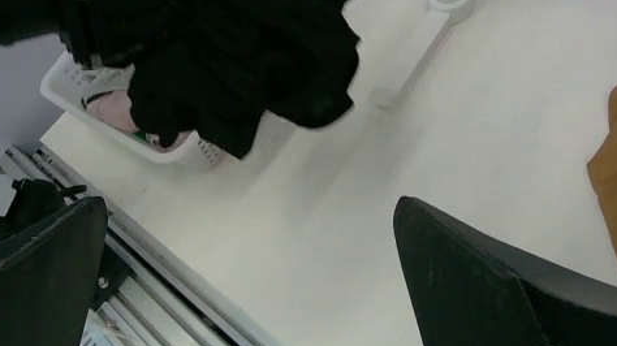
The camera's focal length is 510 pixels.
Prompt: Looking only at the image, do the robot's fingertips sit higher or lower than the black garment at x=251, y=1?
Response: Lower

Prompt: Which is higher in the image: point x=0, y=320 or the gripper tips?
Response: The gripper tips

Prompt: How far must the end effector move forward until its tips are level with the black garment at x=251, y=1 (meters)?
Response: Roughly 0.242 m

